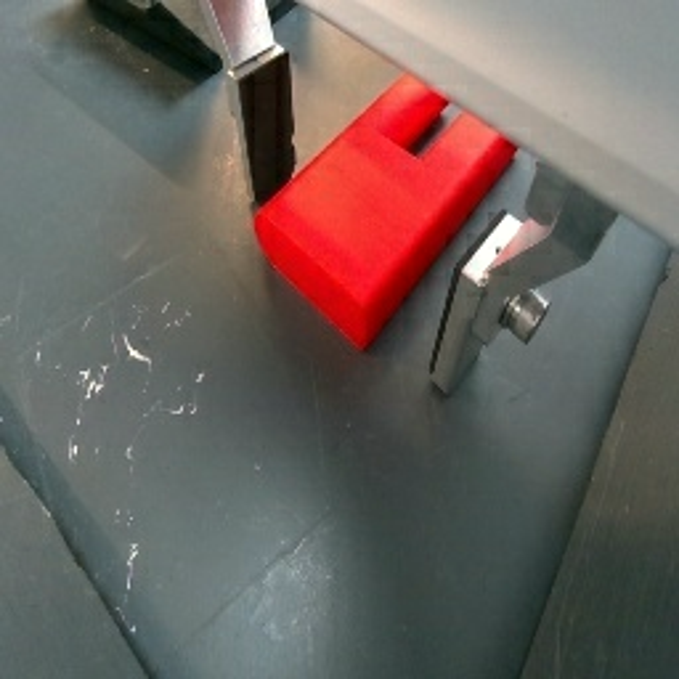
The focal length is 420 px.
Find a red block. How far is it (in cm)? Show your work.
Location: (354, 232)
Opposite edges: (318, 154), (439, 249)
Span in the image = √((439 − 318)² + (249 − 154)²) = 154 px
Real span ≈ 5.0 cm
Distance = focal length × real span / span in the image = 420 × 5.0 / 154 = 13.6 cm
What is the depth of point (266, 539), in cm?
11.3
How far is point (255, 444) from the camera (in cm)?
12.5
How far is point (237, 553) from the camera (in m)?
0.112
